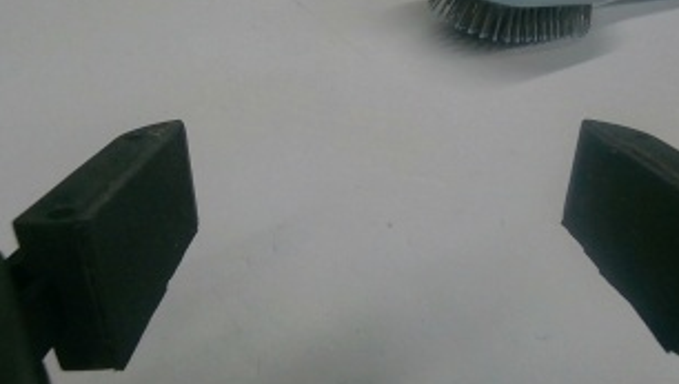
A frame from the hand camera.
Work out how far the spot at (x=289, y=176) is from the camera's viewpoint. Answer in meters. The depth is 0.190 meters.
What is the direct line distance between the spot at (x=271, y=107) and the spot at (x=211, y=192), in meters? ~0.057 meters
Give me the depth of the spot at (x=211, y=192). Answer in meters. Roughly 0.182 meters.
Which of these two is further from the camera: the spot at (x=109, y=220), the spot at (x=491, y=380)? I'd go with the spot at (x=491, y=380).
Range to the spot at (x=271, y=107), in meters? 0.221 meters or so.
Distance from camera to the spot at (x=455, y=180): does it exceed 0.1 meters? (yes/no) Yes
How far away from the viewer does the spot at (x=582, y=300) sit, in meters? 0.157 meters.
